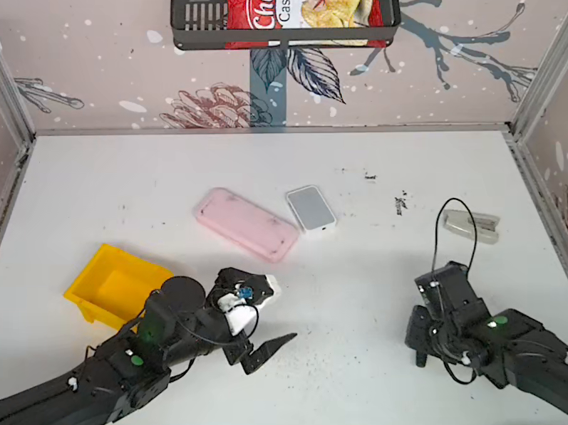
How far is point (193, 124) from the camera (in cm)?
126.7
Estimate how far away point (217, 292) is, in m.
0.734
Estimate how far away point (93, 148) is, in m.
1.223
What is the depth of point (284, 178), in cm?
113.5
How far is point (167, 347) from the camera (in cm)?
62.4
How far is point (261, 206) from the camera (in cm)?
108.2
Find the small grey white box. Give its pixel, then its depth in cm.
(311, 211), 106.2 cm
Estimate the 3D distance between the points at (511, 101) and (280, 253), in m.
0.688
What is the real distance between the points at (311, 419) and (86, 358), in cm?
42.6
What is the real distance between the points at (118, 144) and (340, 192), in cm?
52.6
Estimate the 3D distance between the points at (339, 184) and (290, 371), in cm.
42.4
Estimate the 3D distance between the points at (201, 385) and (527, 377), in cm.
49.7
